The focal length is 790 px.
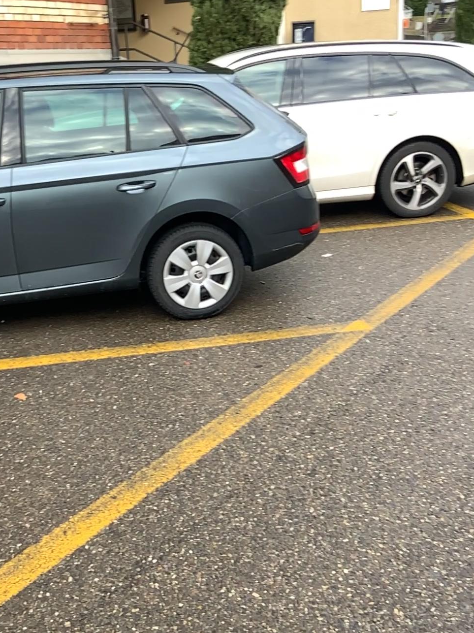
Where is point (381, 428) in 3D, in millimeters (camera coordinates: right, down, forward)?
(611, 474, 3367)

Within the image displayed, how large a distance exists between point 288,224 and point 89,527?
8.74 ft

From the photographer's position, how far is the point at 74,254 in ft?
14.5

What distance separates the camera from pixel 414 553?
2541 millimetres

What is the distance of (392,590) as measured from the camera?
237cm

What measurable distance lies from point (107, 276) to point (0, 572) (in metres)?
2.28

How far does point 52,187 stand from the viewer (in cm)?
430

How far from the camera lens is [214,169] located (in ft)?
14.8

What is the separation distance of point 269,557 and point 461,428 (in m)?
1.21

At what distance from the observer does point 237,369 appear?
157 inches

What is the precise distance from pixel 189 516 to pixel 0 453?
3.07 ft

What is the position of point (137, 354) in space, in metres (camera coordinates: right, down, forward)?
(-0.53, 0.20, 4.18)

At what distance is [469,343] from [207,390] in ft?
4.74

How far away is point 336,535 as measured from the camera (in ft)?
8.68

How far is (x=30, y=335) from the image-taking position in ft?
14.7

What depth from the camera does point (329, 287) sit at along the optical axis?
16.0 ft

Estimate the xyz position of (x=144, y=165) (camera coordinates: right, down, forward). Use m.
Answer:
(-0.52, -0.85, 4.45)
